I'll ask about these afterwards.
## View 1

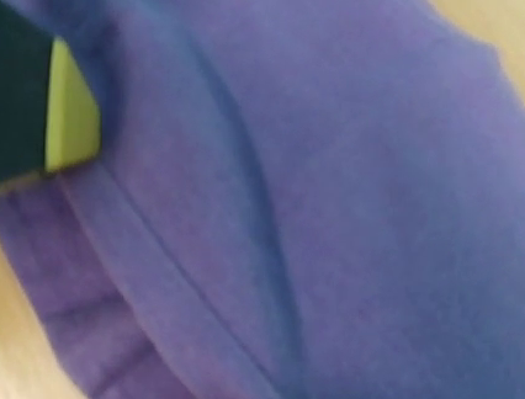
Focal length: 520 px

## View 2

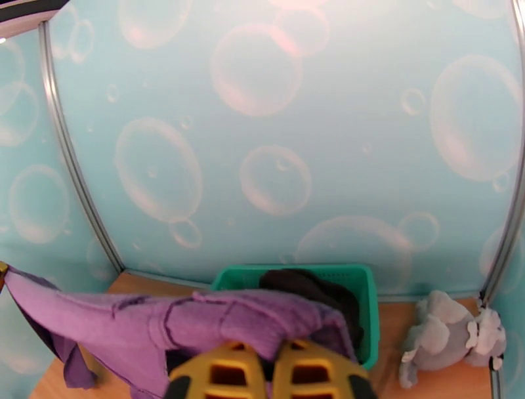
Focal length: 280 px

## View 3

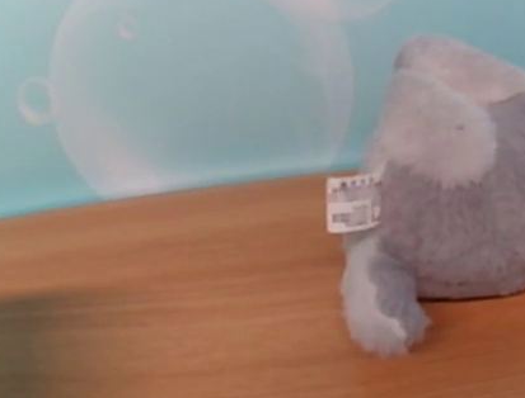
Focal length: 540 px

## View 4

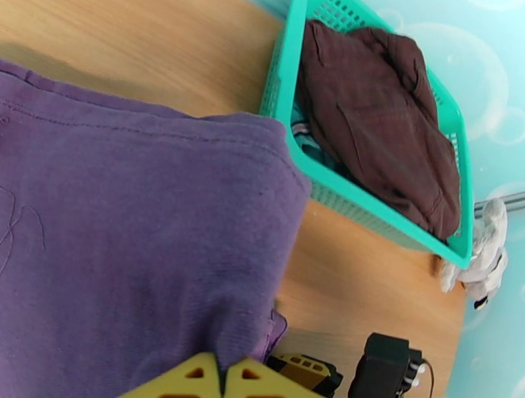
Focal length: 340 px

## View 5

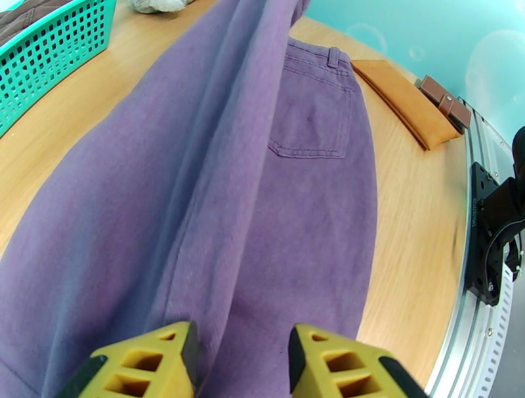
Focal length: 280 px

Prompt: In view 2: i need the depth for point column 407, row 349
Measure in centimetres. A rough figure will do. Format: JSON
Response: {"answer_cm": 39}

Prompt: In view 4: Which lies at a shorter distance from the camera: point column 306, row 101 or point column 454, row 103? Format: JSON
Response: {"answer": "point column 306, row 101"}

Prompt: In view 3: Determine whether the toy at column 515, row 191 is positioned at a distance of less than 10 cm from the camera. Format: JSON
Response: {"answer": false}

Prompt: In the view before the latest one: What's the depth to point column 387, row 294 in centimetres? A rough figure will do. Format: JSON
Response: {"answer_cm": 41}

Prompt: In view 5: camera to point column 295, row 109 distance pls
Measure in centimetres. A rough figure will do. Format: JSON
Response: {"answer_cm": 26}

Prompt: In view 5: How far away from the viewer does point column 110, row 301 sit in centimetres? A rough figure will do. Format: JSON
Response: {"answer_cm": 14}

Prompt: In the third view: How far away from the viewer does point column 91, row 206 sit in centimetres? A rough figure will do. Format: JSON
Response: {"answer_cm": 46}

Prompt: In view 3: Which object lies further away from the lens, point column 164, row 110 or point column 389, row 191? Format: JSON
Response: {"answer": "point column 164, row 110"}

